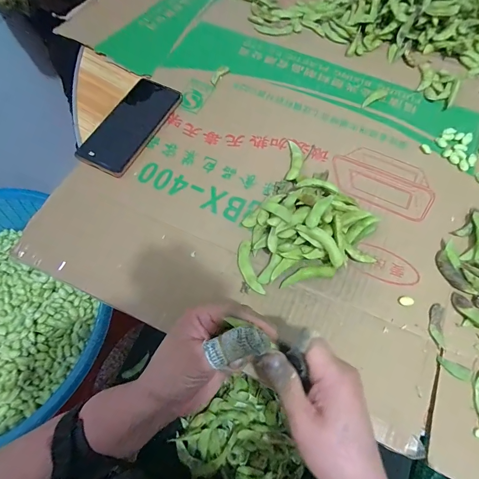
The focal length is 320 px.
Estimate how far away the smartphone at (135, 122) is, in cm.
46.6
